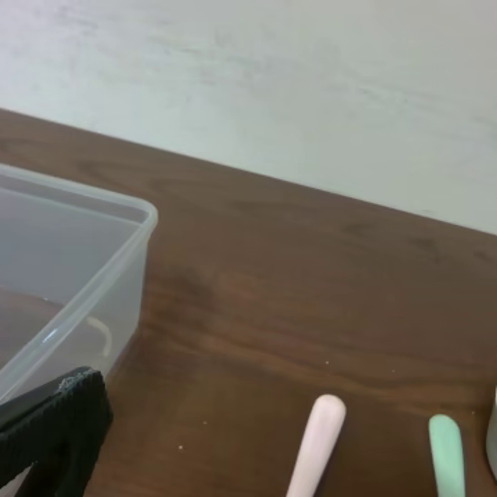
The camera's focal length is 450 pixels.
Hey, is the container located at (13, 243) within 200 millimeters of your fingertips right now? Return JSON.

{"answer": false}

